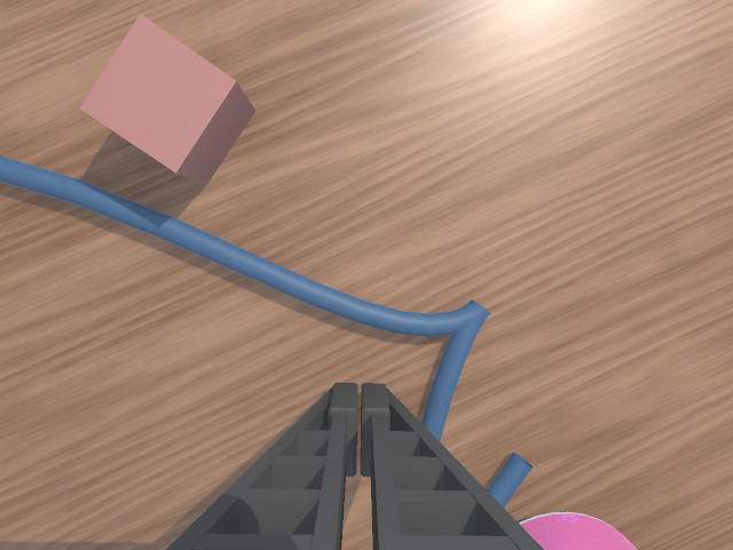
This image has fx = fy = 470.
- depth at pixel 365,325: 0.127 m
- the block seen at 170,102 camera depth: 0.097 m
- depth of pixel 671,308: 0.132 m
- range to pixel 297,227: 0.124 m
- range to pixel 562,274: 0.129 m
